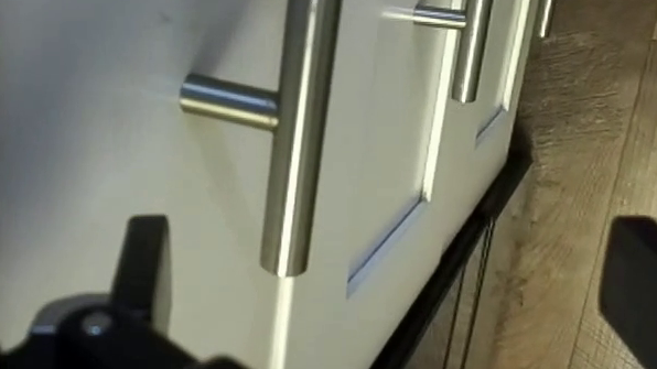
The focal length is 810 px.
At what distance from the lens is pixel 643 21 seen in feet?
2.872

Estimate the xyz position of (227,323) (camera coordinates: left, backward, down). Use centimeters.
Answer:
(3.2, -24.9, 4.3)

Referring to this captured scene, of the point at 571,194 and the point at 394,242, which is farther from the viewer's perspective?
the point at 571,194

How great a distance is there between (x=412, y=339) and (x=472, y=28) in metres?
0.206

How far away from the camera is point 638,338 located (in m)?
0.155

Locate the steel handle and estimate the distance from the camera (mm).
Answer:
(312, 39), 174 mm

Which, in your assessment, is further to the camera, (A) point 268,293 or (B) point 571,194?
(B) point 571,194

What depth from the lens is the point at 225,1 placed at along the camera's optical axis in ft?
0.655

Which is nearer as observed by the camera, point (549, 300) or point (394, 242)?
point (394, 242)

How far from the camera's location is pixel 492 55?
0.649 m

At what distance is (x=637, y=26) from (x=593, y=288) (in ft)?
0.987

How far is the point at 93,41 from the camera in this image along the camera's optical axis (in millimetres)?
152

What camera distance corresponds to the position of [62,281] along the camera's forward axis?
0.527ft

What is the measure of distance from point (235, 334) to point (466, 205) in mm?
435

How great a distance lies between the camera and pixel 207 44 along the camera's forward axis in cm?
19.6

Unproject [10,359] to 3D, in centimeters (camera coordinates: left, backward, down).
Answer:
(4.5, -11.0, 2.5)

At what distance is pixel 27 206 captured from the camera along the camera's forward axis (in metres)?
0.144

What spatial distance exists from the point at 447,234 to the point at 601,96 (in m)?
0.394
